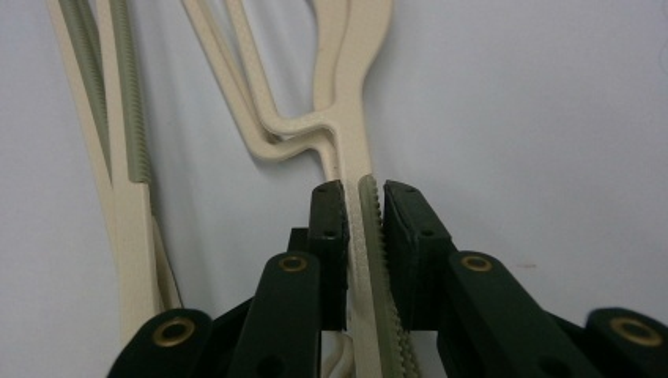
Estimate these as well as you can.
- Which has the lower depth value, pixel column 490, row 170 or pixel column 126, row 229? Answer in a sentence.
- Of pixel column 490, row 170 and pixel column 126, row 229, the one in front from the camera's view is pixel column 126, row 229.
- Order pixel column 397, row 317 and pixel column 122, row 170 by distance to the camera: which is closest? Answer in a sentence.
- Measured from the camera, the closer of pixel column 397, row 317 and pixel column 122, row 170 is pixel column 397, row 317.
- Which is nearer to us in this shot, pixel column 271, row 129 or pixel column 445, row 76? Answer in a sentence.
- In the depth comparison of pixel column 271, row 129 and pixel column 445, row 76, the closer one is pixel column 271, row 129.
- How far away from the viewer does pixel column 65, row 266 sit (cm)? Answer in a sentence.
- Seen from the camera, pixel column 65, row 266 lies at a depth of 12.3 centimetres.
